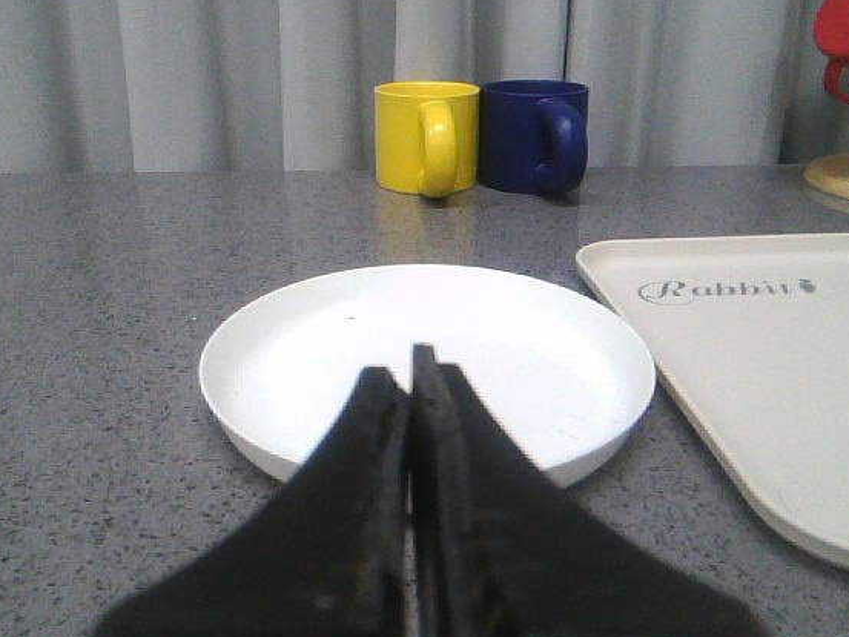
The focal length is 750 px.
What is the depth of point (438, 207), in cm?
57.8
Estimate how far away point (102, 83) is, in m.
0.68
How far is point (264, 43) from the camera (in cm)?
68.0
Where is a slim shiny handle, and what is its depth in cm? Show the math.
Location: (438, 177)
Endpoints: (438, 102), (438, 197)
Apparent size = 197 - 102 = 95 px
Actual size ≈ 7.3 cm
Depth = focal length * actual size / apparent size = 750 * 7.3 / 95 = 57.6 cm
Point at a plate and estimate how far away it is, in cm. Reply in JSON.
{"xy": [553, 363], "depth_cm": 33.8}
